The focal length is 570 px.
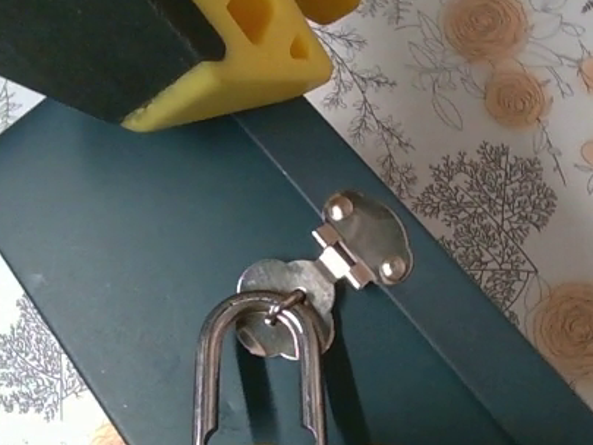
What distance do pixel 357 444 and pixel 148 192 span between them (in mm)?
69

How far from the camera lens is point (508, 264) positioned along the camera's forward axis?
238mm

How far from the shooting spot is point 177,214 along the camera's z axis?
0.125 m

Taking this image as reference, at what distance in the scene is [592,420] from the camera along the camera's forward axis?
10.0 centimetres

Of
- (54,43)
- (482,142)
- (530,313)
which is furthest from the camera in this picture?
(482,142)

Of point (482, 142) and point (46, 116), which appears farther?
point (482, 142)

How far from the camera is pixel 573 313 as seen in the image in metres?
0.228

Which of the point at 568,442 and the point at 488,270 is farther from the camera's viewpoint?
the point at 488,270

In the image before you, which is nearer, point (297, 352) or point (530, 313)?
point (297, 352)

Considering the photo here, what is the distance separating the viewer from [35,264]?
12.8 centimetres

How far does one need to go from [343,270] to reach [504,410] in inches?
1.58

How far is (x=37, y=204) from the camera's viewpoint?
0.433ft

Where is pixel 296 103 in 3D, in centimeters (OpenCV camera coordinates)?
(0.0, -2.6, 12.5)

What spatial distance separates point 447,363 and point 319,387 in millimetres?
25

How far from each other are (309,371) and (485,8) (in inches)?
9.12

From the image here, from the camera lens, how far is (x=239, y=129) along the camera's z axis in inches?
4.98

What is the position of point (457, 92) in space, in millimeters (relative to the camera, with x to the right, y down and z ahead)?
(74, -59, 264)

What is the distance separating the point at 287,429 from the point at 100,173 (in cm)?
7.0

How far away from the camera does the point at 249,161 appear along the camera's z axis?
0.409 feet

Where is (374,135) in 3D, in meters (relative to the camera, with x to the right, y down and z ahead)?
(0.036, -0.039, 0.263)

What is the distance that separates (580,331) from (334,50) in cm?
16.8

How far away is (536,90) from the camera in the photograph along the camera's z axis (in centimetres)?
25.9

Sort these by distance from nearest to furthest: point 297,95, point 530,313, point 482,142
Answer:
point 297,95 → point 530,313 → point 482,142
